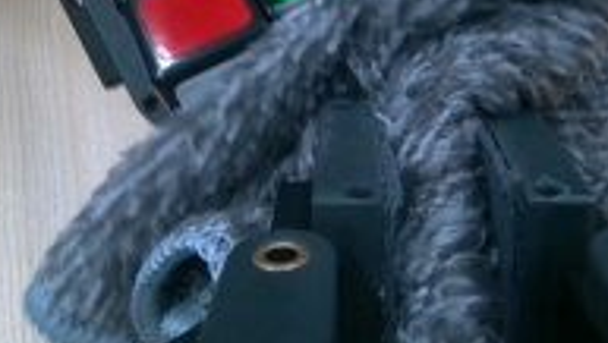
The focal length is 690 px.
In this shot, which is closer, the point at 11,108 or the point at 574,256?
the point at 574,256

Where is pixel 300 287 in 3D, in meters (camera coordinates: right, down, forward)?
(0.000, 0.011, 0.065)

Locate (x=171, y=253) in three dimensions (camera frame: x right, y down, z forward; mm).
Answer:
(-17, 10, 92)

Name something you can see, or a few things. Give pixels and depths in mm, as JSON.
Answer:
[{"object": "grey fluffy cloth", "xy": [489, 1], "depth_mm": 90}]

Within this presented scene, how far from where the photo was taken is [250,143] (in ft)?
0.30

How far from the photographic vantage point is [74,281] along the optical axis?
94 millimetres

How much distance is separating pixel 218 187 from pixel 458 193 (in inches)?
1.24

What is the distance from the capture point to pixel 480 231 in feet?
0.28

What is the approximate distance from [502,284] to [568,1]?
4.0 cm

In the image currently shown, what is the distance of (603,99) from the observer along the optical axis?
9.8 centimetres

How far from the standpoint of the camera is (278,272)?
0.07 metres

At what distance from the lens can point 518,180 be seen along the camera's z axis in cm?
7.6

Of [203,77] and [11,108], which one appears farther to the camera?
[11,108]

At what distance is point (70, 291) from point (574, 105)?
7.4 centimetres

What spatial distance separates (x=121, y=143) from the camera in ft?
0.76

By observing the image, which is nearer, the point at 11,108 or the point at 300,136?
the point at 300,136

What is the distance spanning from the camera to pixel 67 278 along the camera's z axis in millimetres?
94

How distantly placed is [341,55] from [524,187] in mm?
32
